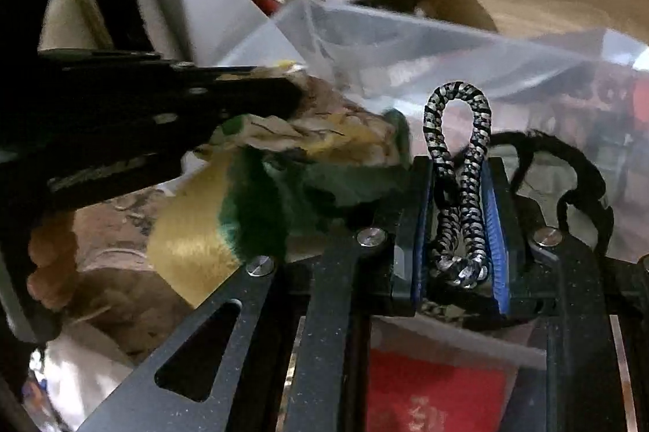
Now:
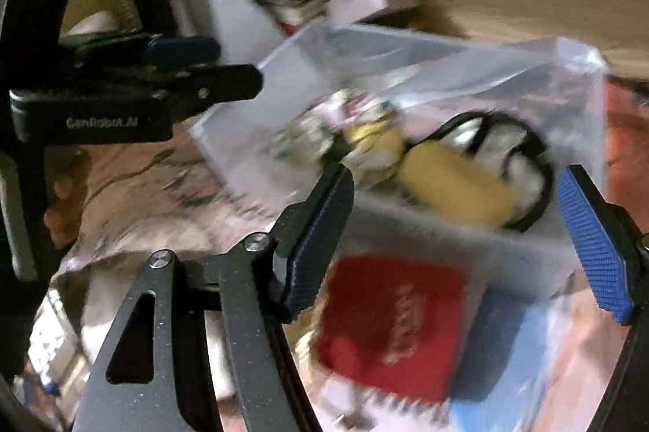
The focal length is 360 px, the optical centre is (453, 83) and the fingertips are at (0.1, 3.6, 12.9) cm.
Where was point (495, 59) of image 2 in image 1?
[527, 55]
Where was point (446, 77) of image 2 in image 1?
[466, 74]
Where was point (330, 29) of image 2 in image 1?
[321, 9]
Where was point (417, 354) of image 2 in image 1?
out of view
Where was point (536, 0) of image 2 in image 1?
out of view
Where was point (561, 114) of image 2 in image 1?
[607, 126]
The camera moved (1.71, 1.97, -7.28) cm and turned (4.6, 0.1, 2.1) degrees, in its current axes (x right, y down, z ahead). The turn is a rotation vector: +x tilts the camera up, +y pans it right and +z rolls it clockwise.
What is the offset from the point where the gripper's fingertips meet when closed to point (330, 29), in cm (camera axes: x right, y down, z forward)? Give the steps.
In image 1: (321, 9)
Lens distortion: too large to triangulate
Estimated depth ~ 31.6 cm
Right of the camera ~ -11.4 cm
Down from the camera ~ -4.9 cm
Offset = (right, down, depth) - fingertips = (-11.4, -4.9, 31.6) - (0.1, 3.6, 12.9) = (-11.5, -8.5, 18.7) cm
Between the fingers? no
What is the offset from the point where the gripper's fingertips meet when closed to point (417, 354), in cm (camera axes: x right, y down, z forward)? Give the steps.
In image 1: out of view, so can't triangulate
Estimated depth ~ 13.5 cm
Right of the camera ~ -1.7 cm
Down from the camera ~ 13.0 cm
Offset = (right, down, depth) - fingertips = (-1.7, 13.0, 13.5) - (0.1, 3.6, 12.9) = (-1.8, 9.4, 0.6) cm
Between the fingers? no
